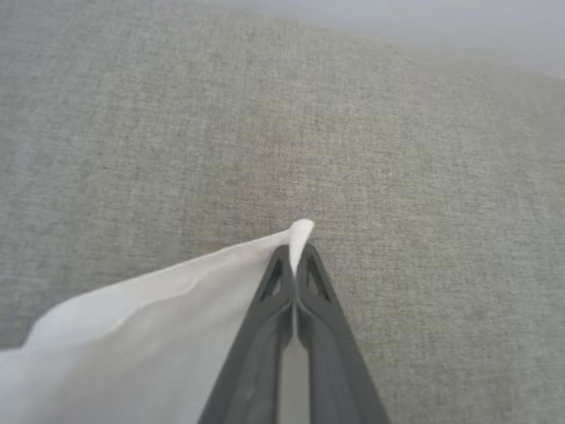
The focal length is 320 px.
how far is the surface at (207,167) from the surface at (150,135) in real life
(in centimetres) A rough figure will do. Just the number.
2

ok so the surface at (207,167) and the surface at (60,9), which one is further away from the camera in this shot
surface at (60,9)

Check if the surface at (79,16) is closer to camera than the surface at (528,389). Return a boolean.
false

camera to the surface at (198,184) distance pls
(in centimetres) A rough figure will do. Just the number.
9

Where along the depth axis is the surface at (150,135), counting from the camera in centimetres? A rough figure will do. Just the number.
10

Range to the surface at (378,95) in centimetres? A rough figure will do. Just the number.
12

